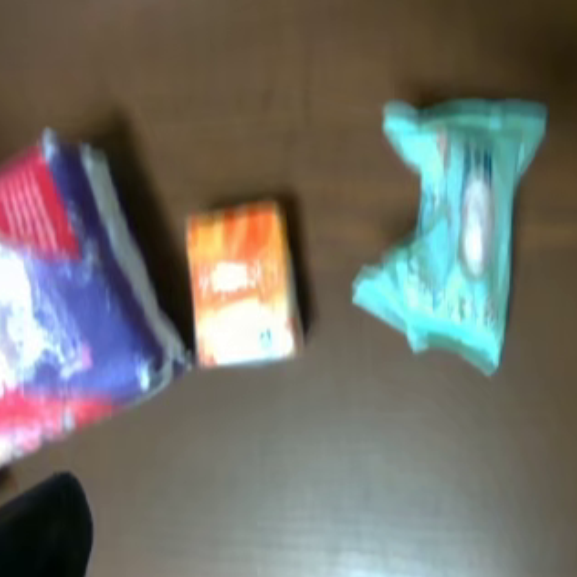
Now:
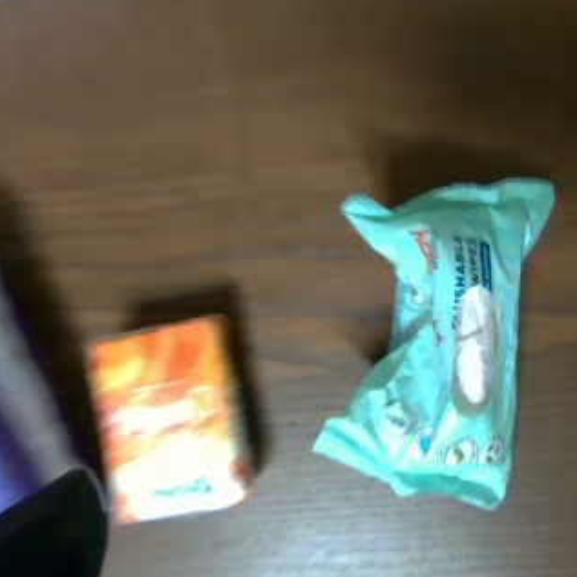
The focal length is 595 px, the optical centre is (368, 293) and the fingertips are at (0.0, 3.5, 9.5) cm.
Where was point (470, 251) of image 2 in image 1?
[476, 157]
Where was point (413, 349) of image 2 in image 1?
[431, 234]
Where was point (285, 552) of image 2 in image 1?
[327, 400]
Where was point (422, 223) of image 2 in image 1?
[441, 130]
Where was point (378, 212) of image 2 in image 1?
[409, 125]
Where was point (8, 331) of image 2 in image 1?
[121, 220]
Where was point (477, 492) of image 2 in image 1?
[477, 355]
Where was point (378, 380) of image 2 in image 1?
[404, 256]
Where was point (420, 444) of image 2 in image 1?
[432, 303]
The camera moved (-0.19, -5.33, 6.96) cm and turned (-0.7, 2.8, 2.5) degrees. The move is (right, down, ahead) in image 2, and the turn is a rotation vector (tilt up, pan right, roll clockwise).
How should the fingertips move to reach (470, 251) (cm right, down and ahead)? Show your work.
In image 1: (476, 157)
Lens distortion: small
With the camera's turn undone = (476, 157) rotated by (0.7, -2.8, -2.5) degrees = (440, 146)
Disparity in y = 146 - 251 = -105 px
Pixels from centre = 146 - 293 = -147 px
Depth = (focal length * move down - pixels from centre * move ahead) / disparity = (595 * (-5.33) - (-147) * 6.96) / (-105) = (-3171.35 - (-1023.12)) / (-105) = -2148.23 / (-105) = 20.5 cm
Right of the camera = (x - centre x) * depth / focal length = (470 - 368) * 20.5 / 595 = 3.5 cm
Down from the camera = (y - centre y) * depth / focal length = (251 - 293) * 20.5 / 595 = -1.4 cm
From the fingertips = (right, down, depth) - fingertips = (3.5, -1.4, 20.5) - (0.0, 3.5, 9.5) = (3.5, -4.9, 11.0) cm
If I closed now, would that point be between the fingertips? no
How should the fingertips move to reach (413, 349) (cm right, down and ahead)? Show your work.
In image 1: (431, 234)
Lens distortion: small
With the camera's turn undone = (431, 234) rotated by (0.7, -2.8, -2.5) degrees = (399, 225)
Disparity in y = 225 - 349 = -124 px
Pixels from centre = 225 - 293 = -68 px
Depth = (focal length * move down - pixels from centre * move ahead) / disparity = (595 * (-5.33) - (-68) * 6.96) / (-124) = (-3171.35 - (-473.28)) / (-124) = -2698.07 / (-124) = 21.8 cm
Right of the camera = (x - centre x) * depth / focal length = (413 - 368) * 21.8 / 595 = 1.6 cm
Down from the camera = (y - centre y) * depth / focal length = (349 - 293) * 21.8 / 595 = 2.1 cm
From the fingertips = (right, down, depth) - fingertips = (1.6, 2.1, 21.8) - (0.0, 3.5, 9.5) = (1.6, -1.4, 12.3) cm
If I closed now, would that point be between the fingertips? no
